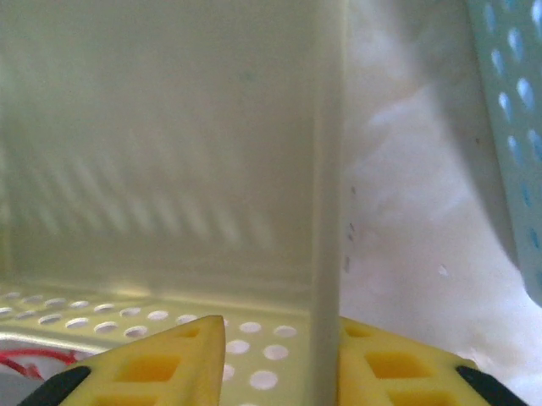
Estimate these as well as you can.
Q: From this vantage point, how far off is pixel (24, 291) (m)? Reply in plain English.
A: The range from the camera to pixel (24, 291) is 0.192 m.
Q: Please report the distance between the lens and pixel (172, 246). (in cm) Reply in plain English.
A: Pixel (172, 246) sits 17.2 cm from the camera.
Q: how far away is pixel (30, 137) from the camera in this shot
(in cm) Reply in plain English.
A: The camera sees pixel (30, 137) at a depth of 18.9 cm.
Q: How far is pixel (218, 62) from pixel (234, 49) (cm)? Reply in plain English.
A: Measured in 3D, the distance from pixel (218, 62) to pixel (234, 49) is 0.9 cm.
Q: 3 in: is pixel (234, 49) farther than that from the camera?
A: Yes
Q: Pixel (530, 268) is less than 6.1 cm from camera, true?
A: No
